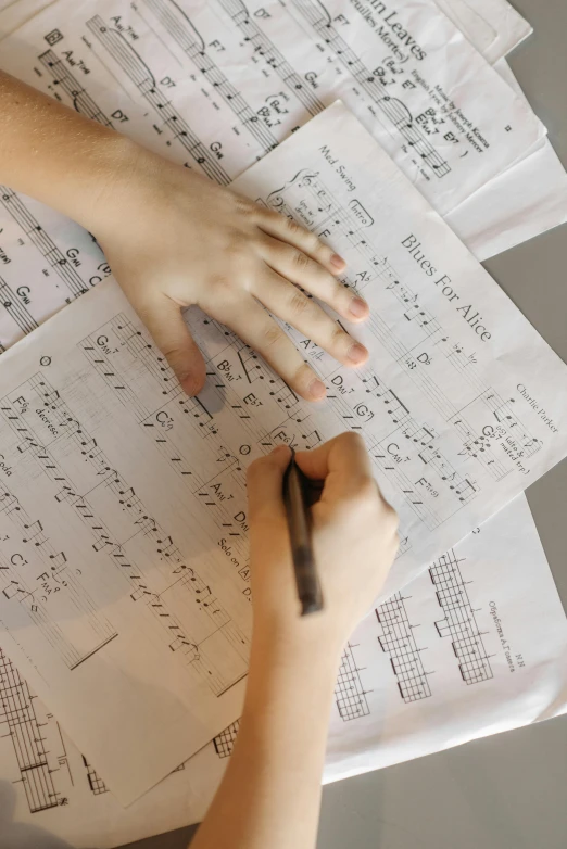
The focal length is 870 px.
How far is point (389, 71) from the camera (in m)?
0.504
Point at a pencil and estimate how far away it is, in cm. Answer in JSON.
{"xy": [301, 536], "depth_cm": 41.5}
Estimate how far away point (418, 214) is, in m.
0.494
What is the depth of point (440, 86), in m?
0.503
